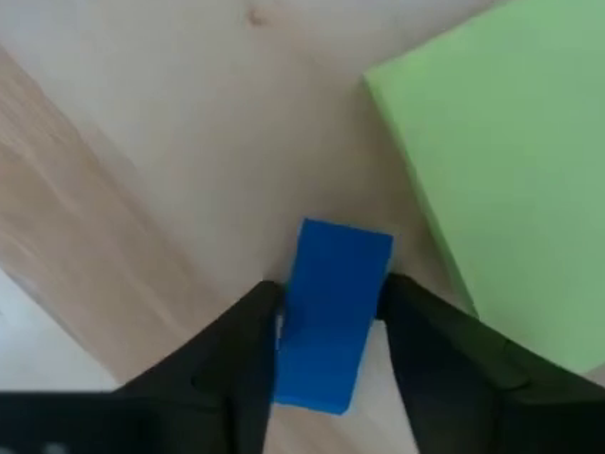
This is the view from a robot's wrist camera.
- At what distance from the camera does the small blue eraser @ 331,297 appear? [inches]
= 3.7
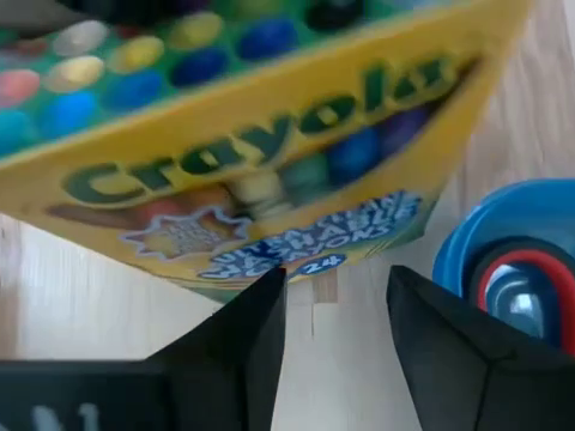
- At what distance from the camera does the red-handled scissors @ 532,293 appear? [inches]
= 4.8
